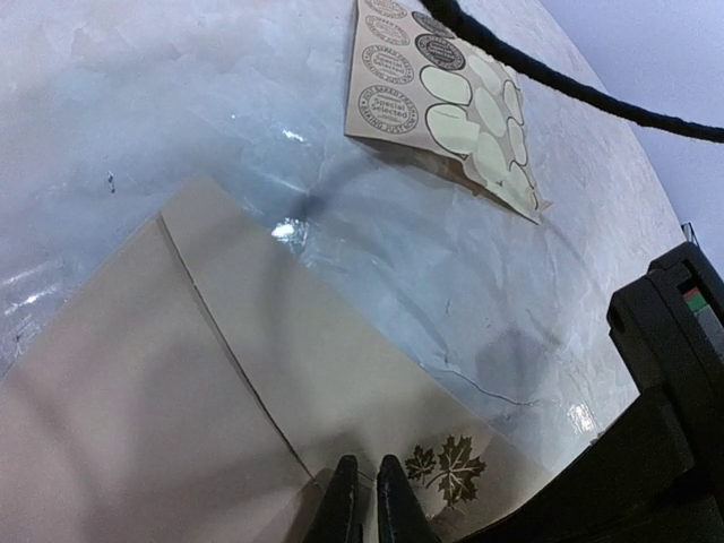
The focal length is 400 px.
1. What's the range from the camera to the surface at (106, 169)?
3.5 in
2. Is the surface at (257, 94) out past 9 in from the camera?
no
3. nearer the camera? the surface at (346, 40) or the surface at (250, 155)
the surface at (250, 155)
